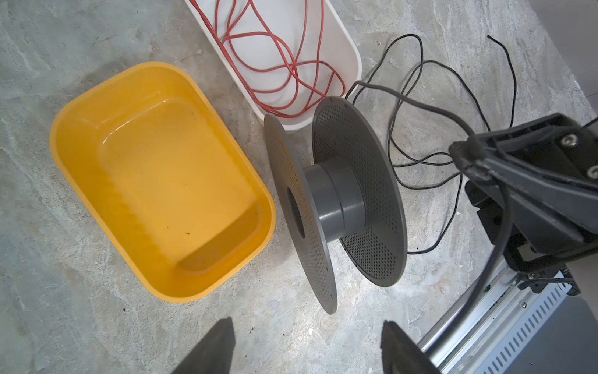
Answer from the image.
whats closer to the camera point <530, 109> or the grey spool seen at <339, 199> the grey spool seen at <339, 199>
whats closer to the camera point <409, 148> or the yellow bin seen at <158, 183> the yellow bin seen at <158, 183>
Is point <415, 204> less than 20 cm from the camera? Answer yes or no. no
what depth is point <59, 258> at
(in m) approx. 0.31 m
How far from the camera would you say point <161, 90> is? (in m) approx. 0.33 m
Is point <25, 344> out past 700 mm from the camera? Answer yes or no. no
